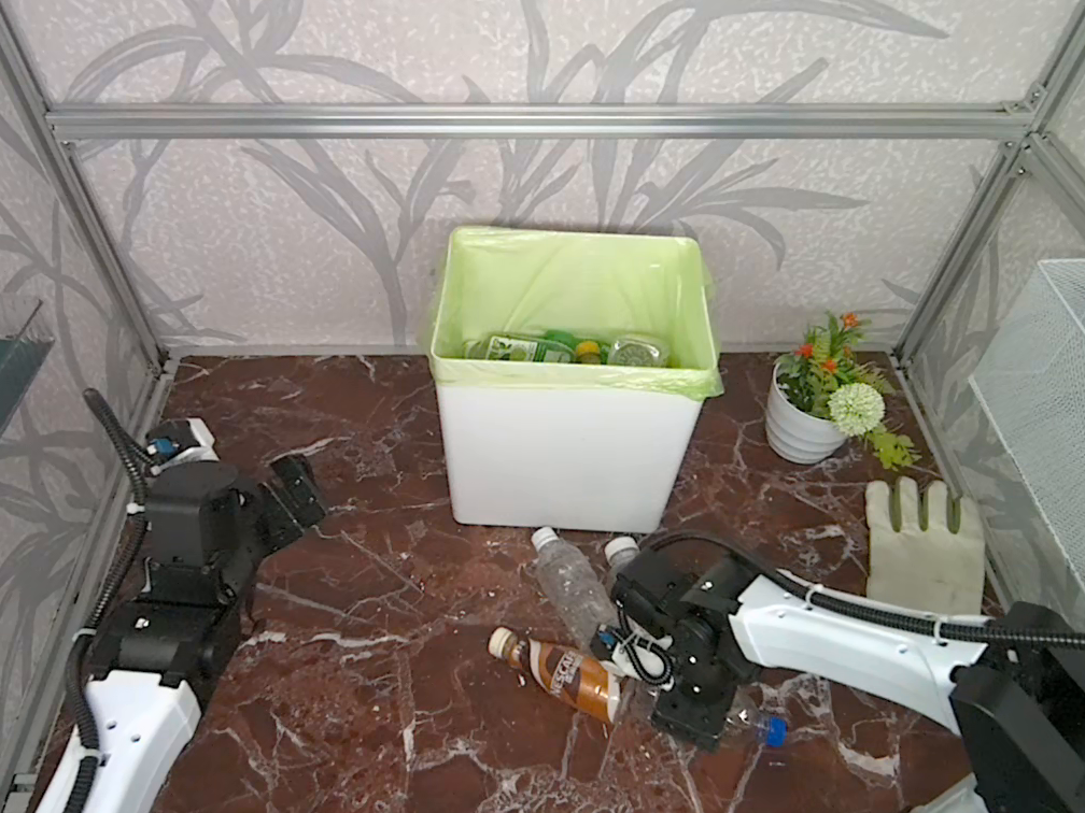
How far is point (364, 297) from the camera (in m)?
1.203
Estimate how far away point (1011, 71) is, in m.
0.949
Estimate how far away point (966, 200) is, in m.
1.086
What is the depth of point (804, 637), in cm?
57.4
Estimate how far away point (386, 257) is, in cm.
115.1
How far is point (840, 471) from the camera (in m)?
1.100
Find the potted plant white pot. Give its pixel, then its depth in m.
(825, 395), 1.004 m
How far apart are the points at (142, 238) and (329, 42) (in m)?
0.409
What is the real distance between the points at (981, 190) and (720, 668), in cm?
78.1
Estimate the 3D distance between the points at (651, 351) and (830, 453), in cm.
37.7
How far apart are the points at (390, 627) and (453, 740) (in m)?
0.154
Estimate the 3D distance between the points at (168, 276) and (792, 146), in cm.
89.4
